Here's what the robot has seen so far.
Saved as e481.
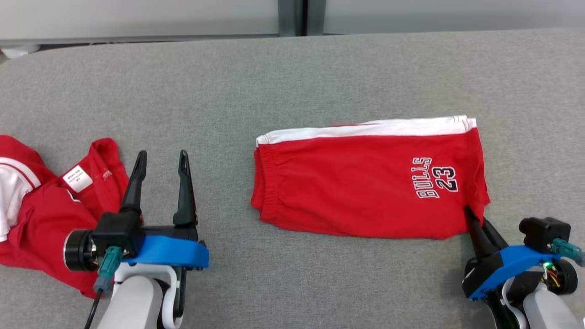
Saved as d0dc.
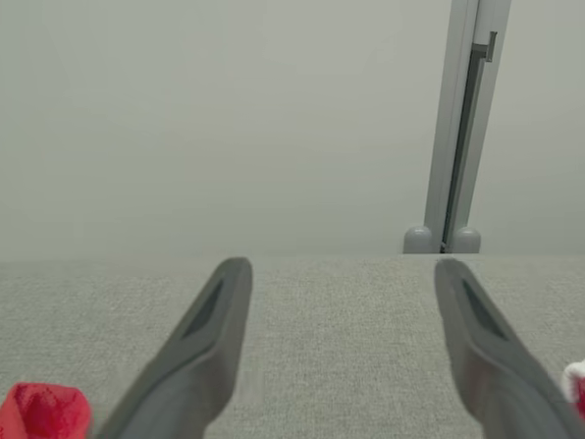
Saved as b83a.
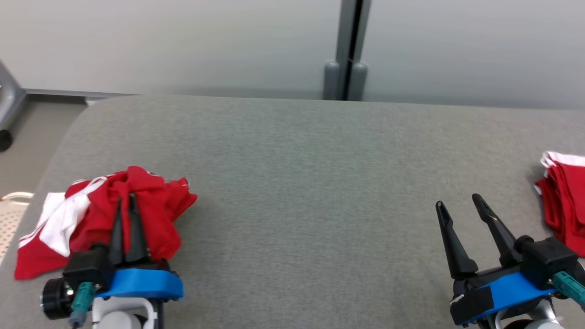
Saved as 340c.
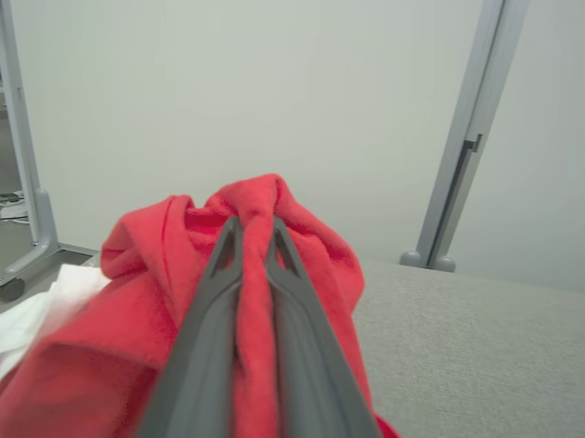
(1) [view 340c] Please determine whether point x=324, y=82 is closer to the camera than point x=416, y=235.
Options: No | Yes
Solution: Yes
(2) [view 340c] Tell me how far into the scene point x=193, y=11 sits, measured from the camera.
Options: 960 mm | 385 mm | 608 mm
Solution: 608 mm
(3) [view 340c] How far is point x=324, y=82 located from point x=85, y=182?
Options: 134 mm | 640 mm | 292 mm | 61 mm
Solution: 640 mm
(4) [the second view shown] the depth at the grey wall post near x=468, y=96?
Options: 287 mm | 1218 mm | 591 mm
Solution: 591 mm
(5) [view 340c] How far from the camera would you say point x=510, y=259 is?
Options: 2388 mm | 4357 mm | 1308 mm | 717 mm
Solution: 717 mm
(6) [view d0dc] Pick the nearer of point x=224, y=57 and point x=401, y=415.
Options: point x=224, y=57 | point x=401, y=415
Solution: point x=401, y=415
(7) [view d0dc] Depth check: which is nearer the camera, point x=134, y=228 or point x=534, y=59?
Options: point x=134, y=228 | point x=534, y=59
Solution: point x=534, y=59
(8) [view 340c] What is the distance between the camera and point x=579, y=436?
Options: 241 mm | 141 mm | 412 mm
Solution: 241 mm
